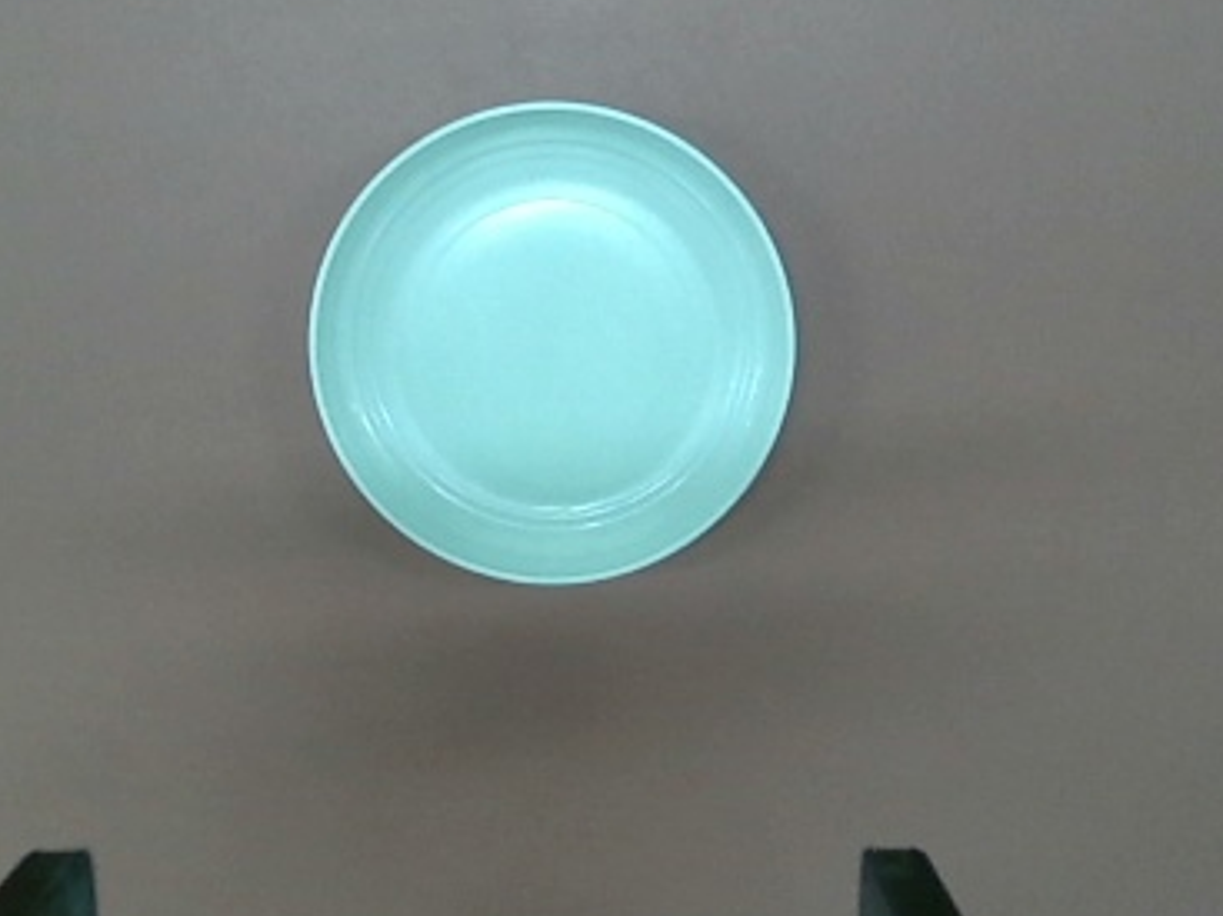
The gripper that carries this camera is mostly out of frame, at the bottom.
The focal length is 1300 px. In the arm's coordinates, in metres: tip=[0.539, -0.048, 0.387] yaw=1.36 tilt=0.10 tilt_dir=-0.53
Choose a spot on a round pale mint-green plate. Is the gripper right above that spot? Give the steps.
Round pale mint-green plate: pixel (548, 321)
Where the gripper would land: (566, 372)
Error right in the picture ≈ -0.007 m
Error up in the picture ≈ 0.021 m
Picture right, in the arm's axes = (cos(yaw), sin(yaw)) = (cos(1.36), sin(1.36)) = (0.209, 0.978)
Picture up, in the arm's axes = (-sin(yaw), cos(yaw)) = (-0.978, 0.209)
Move = error right · picture right + error up · picture up = -0.007 · (0.209, 0.978) + 0.021 · (-0.978, 0.209) = (-0.022, -0.002) m
Goal = tip + move = (0.539, -0.048) + (-0.022, -0.002) = (0.517, -0.050) m
Distance to move = √((-0.022)² + (-0.002)²) = 0.022 m
Lined up (within 0.02 m)? 0.022 ≥ 0.02, so no
